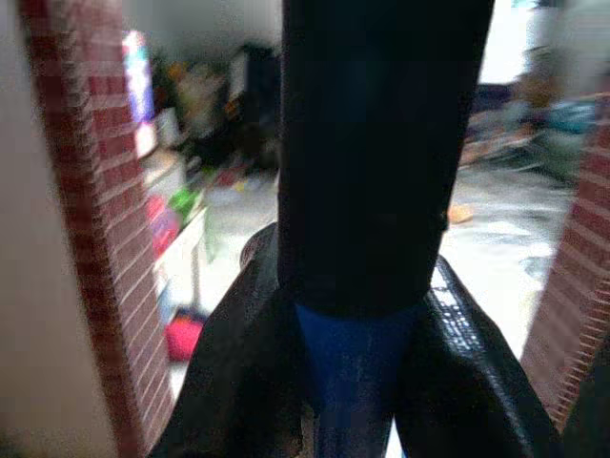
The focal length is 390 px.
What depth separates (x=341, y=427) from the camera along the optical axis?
0.070 m

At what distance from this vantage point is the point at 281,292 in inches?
2.51

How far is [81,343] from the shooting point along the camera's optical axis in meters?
0.753

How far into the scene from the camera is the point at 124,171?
2.351 feet

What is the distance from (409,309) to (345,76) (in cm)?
3.7

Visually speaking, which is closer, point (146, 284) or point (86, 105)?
point (86, 105)

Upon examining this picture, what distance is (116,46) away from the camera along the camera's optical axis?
0.677 m

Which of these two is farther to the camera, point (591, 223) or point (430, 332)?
point (591, 223)

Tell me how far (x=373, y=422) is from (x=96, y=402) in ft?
3.071

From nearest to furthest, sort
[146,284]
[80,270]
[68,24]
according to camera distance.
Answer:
1. [68,24]
2. [80,270]
3. [146,284]

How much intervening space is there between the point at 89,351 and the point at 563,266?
0.959 m

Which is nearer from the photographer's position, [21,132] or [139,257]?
[21,132]

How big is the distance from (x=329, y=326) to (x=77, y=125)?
649 mm

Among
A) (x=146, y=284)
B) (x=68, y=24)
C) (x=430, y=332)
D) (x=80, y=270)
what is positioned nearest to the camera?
(x=430, y=332)

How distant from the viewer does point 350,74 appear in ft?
0.188

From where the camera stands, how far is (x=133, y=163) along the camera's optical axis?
0.754 m

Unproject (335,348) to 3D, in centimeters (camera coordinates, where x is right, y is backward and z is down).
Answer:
(0.5, -6.1, 2.0)

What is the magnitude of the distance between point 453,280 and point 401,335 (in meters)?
0.014

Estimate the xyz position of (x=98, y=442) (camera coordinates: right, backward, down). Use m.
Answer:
(-0.462, -0.865, 0.490)

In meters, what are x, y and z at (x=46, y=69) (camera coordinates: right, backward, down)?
(-0.372, -0.558, -0.218)

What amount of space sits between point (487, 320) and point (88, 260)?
73.0cm

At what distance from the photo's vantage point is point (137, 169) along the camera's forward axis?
768mm

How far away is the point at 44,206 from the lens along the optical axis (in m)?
0.644
